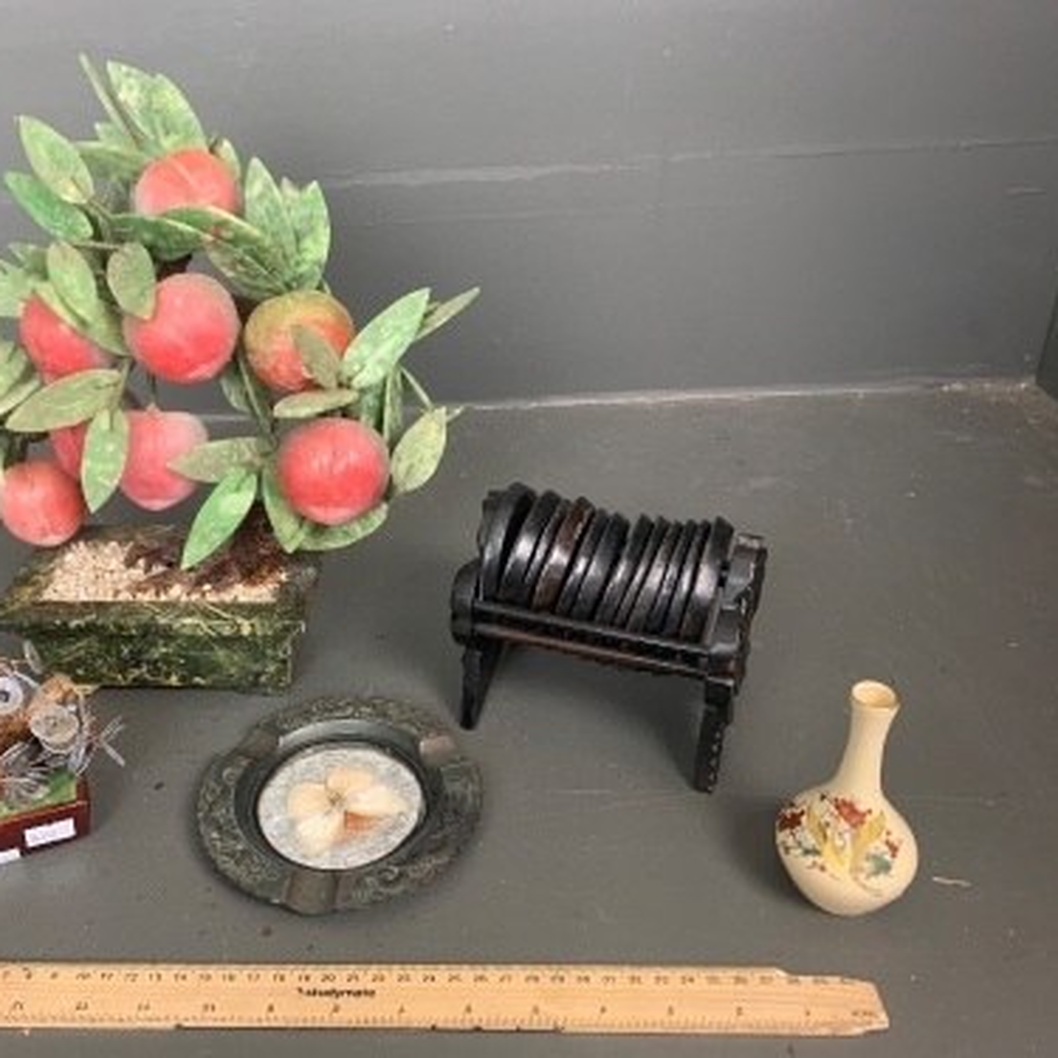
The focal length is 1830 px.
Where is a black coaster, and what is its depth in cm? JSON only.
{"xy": [706, 579], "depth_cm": 81.1}
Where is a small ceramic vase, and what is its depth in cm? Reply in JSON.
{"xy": [850, 822], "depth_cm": 76.2}
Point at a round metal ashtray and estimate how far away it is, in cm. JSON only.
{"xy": [339, 805], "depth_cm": 83.8}
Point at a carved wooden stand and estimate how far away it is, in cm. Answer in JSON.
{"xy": [610, 599], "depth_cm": 82.2}
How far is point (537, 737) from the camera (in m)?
0.88
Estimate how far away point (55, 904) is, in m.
0.81
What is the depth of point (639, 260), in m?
1.11
